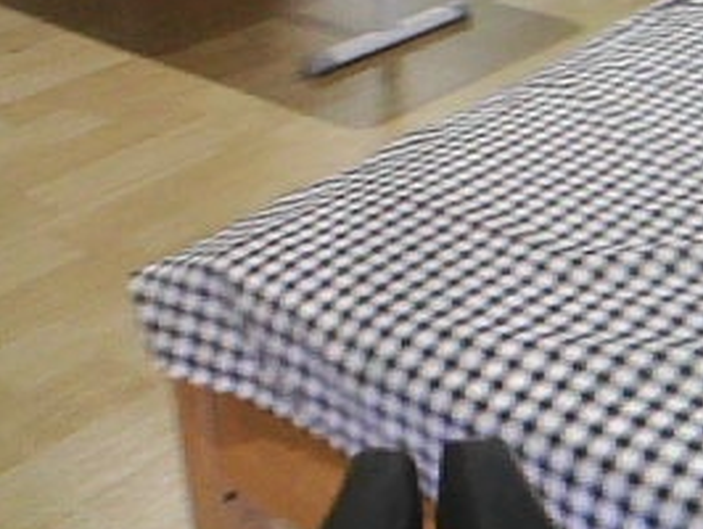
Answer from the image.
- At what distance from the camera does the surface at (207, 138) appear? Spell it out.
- Two hundred forty-seven centimetres.
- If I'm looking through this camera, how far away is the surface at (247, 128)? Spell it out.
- Two hundred fifty-one centimetres.
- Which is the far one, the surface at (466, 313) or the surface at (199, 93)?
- The surface at (199, 93).
